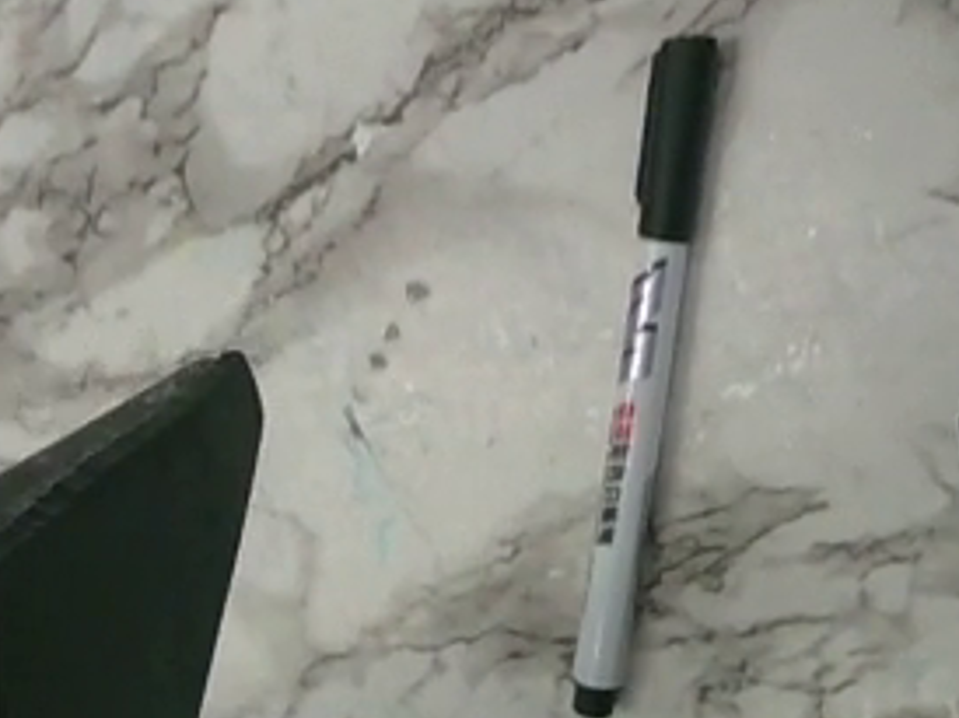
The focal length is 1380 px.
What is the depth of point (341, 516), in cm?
31.6
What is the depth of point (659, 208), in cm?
27.6
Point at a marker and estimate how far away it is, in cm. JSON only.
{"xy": [684, 82], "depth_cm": 27.4}
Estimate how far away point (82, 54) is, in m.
0.35
